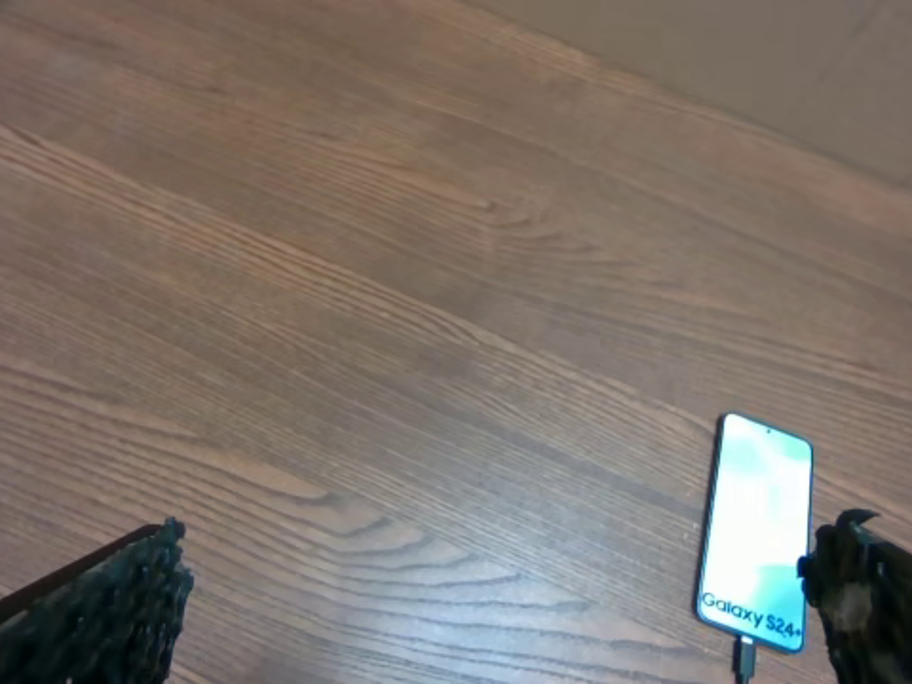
* **TCP to the phone at (759, 506) along tool axis (cm):** 28
* **the phone at (759, 506) left-right relation to gripper:** right
